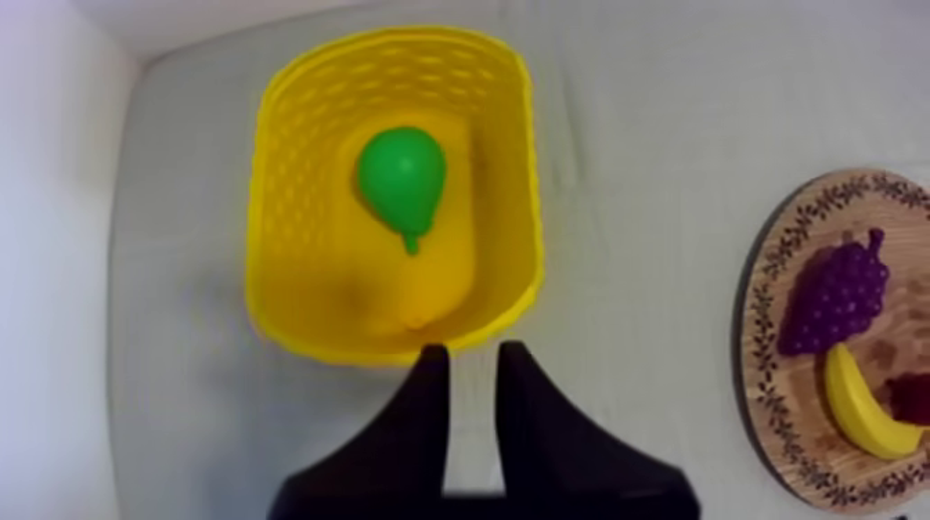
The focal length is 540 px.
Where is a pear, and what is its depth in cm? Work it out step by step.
Location: (400, 173)
Opposite edges: (373, 139), (435, 212)
Span in the image = √((435 − 373)² + (212 − 139)²) = 96 px
Actual span ≈ 7.4 cm
Depth = focal length × actual span ÷ span in the image = 540 × 7.4 ÷ 96 = 41.6 cm
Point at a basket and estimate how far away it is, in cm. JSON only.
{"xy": [284, 180], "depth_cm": 37.8}
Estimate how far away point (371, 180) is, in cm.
38.9
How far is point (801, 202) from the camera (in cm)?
39.4
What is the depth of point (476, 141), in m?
0.436
